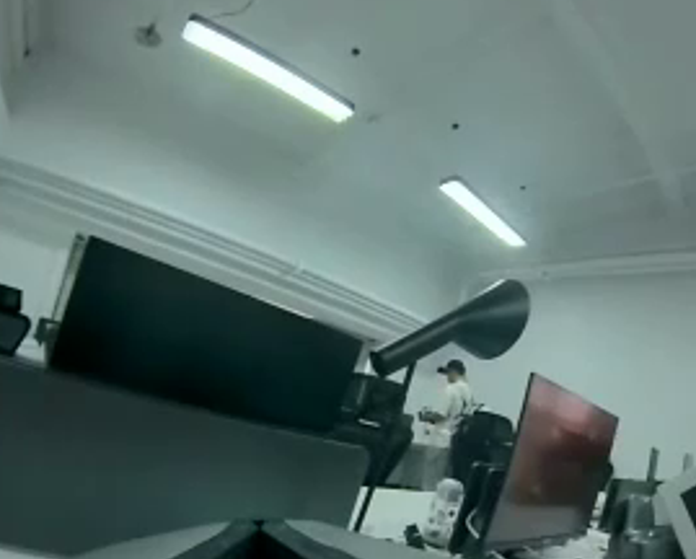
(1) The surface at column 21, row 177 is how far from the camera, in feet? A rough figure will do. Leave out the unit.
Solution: 8
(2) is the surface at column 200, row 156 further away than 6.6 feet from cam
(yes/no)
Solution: yes
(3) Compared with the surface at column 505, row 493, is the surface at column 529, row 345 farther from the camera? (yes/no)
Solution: yes
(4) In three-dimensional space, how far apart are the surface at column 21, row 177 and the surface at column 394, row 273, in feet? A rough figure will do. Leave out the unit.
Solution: 12
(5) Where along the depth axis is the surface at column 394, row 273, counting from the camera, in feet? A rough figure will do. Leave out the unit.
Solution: 15
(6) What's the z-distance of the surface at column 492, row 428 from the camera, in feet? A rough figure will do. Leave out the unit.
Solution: 8
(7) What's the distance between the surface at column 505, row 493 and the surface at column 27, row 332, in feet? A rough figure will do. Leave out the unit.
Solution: 8
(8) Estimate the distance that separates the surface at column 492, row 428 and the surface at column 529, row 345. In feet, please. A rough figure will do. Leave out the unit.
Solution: 7
